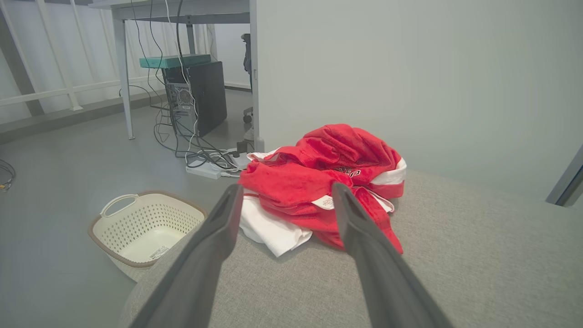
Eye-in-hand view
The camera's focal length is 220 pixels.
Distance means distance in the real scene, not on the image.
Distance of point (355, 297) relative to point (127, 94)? 173.4 centimeters
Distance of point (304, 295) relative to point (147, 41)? 292.9 centimeters
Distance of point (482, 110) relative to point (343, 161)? 54.2 centimeters
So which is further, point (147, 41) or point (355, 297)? point (147, 41)
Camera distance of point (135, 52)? 213.6 centimeters
